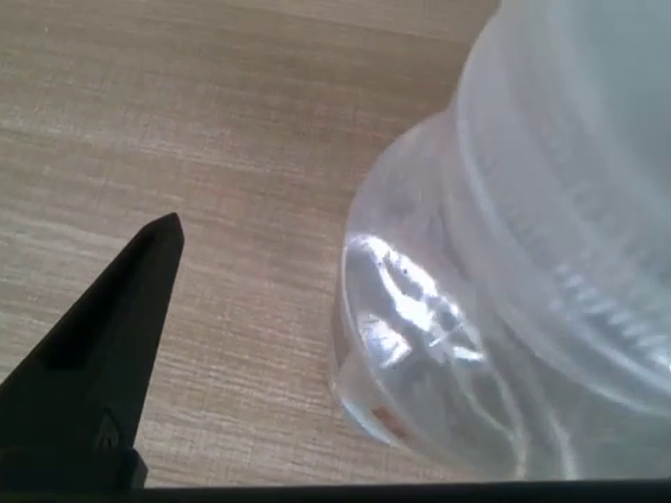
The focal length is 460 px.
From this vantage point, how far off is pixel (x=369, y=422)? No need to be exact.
8 in
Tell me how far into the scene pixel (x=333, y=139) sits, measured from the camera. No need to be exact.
10 in
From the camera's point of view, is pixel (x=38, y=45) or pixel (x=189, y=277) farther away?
pixel (x=38, y=45)
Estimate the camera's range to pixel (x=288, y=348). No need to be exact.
8 in
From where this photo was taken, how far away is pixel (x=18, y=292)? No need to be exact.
8 in
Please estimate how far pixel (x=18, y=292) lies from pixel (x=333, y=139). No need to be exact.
7 in
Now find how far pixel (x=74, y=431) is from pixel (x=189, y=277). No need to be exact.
6 in
